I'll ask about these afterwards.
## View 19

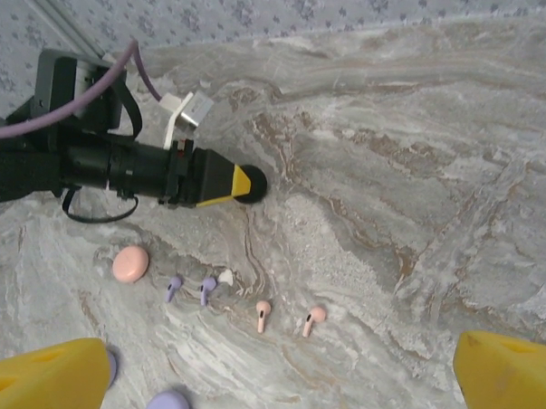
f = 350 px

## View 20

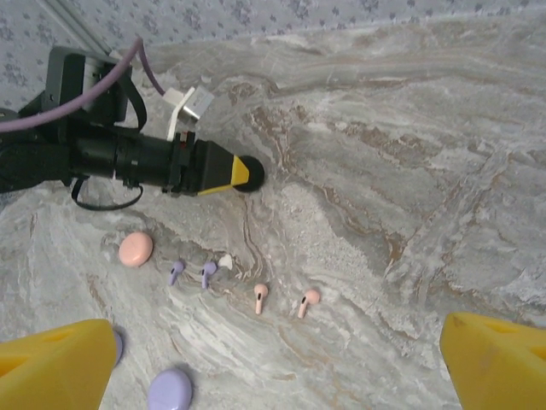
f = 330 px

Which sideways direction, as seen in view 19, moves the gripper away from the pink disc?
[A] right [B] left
A
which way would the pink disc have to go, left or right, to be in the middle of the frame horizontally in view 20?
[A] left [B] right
B
